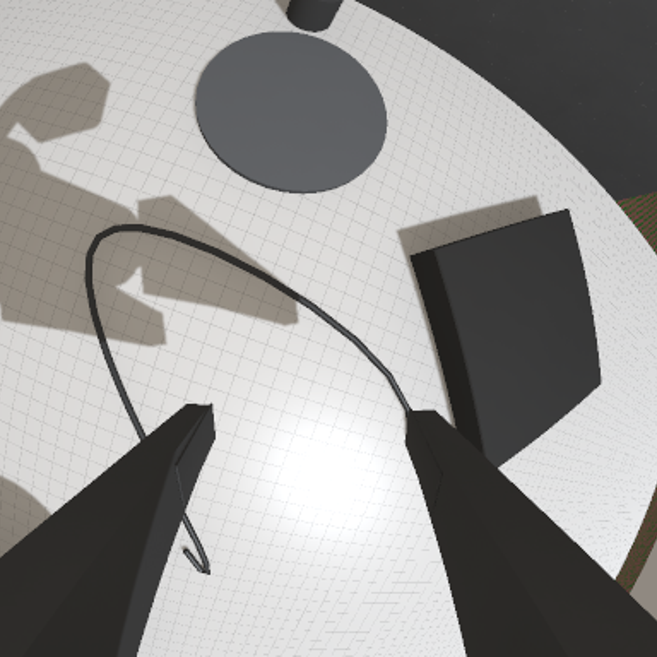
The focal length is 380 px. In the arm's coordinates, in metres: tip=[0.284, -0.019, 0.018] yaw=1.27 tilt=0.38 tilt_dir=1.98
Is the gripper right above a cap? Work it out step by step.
Cap: at (312, 14)
Where the gripper would land: (273, 389)
Error right in the image ~ 0.010 m
Error up in the image ~ 0.205 m
Image right, in the arm's axes = (cos(yaw), sin(yaw)) = (cos(1.27), sin(1.27)) = (0.296, 0.955)
Image up, in the arm's axes = (-sin(yaw), cos(yaw)) = (-0.955, 0.296)
Move = error right * image right + error up * image up = 0.010 * (0.296, 0.955) + 0.205 * (-0.955, 0.296) = (-0.193, 0.070) m
Goal = tip + move = (0.284, -0.019) + (-0.193, 0.070) = (0.091, 0.051) m
Distance to move = sqrt((-0.193)**2 + 0.070**2) = 0.205 m
Lined up (within 0.02 m)? 0.205 >= 0.02, so no
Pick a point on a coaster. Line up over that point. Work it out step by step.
Coaster: at (291, 112)
Where the gripper would land: (273, 389)
Error right in the image ~ 0.003 m
Error up in the image ~ 0.139 m
Image right, in the arm's axes = (cos(yaw), sin(yaw)) = (cos(1.27), sin(1.27)) = (0.296, 0.955)
Image up, in the arm's axes = (-sin(yaw), cos(yaw)) = (-0.955, 0.296)
Move = error right * image right + error up * image up = 0.003 * (0.296, 0.955) + 0.139 * (-0.955, 0.296) = (-0.132, 0.044) m
Goal = tip + move = (0.284, -0.019) + (-0.132, 0.044) = (0.152, 0.025) m
Distance to move = sqrt((-0.132)**2 + 0.044**2) = 0.139 m
Lined up to begin with (within 0.02 m)? 0.139 >= 0.02, so no
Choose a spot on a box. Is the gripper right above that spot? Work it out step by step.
Box: at (512, 331)
Where the gripper would land: (273, 389)
Error right in the image ~ 0.125 m
Error up in the image ~ 0.029 m
Image right, in the arm's axes = (cos(yaw), sin(yaw)) = (cos(1.27), sin(1.27)) = (0.296, 0.955)
Image up, in the arm's axes = (-sin(yaw), cos(yaw)) = (-0.955, 0.296)
Move = error right * image right + error up * image up = 0.125 * (0.296, 0.955) + 0.029 * (-0.955, 0.296) = (0.009, 0.128) m
Goal = tip + move = (0.284, -0.019) + (0.009, 0.128) = (0.293, 0.109) m
Distance to move = sqrt(0.009**2 + 0.128**2) = 0.128 m
Lined up (within 0.02 m)? 0.128 >= 0.02, so no
